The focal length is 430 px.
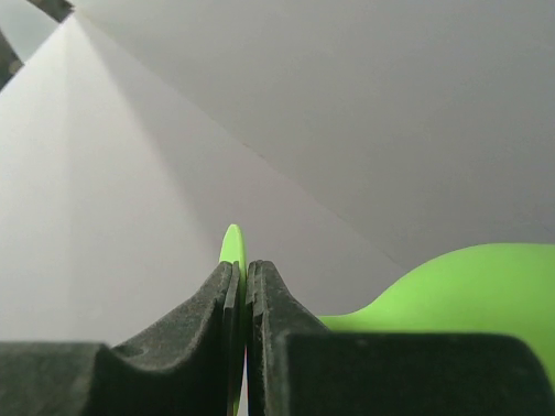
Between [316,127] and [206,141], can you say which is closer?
[316,127]

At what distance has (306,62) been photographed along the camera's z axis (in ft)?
1.644

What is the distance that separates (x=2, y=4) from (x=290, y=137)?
0.727m

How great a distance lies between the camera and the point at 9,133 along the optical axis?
743mm

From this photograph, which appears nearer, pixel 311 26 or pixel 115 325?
pixel 311 26

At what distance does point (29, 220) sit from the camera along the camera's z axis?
2.420 feet

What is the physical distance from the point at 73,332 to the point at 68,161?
0.302m

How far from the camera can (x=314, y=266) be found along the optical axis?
0.844 meters

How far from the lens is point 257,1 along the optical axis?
46.5 cm

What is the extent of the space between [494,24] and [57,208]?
2.321ft

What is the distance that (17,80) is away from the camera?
0.753 m

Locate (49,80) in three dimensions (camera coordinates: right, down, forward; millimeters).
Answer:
(-409, -227, 765)

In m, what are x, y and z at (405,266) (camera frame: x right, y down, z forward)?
(0.254, 0.117, 0.863)

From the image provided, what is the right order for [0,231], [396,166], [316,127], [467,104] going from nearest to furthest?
[467,104] → [396,166] → [316,127] → [0,231]

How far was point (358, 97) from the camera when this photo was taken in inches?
19.54

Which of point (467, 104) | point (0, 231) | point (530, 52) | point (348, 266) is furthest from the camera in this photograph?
point (348, 266)

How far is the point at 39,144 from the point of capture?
752 mm

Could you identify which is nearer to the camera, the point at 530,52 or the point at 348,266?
the point at 530,52

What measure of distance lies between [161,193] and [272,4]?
0.437m

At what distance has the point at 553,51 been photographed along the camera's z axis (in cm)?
30.7

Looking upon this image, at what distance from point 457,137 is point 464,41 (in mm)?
124

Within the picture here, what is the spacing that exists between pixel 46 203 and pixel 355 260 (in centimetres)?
58.2

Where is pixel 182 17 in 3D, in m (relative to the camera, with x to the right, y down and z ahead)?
(-0.129, -0.258, 0.586)
